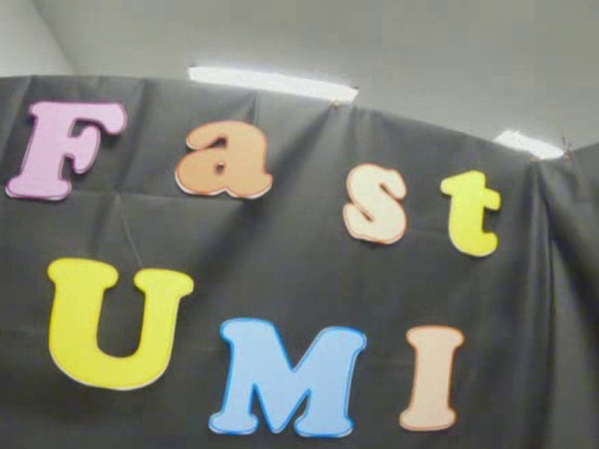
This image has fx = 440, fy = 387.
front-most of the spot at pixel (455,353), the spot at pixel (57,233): spot at pixel (57,233)
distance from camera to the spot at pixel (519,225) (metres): 1.34
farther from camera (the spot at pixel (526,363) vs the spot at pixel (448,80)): spot at pixel (448,80)
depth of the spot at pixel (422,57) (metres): 2.87
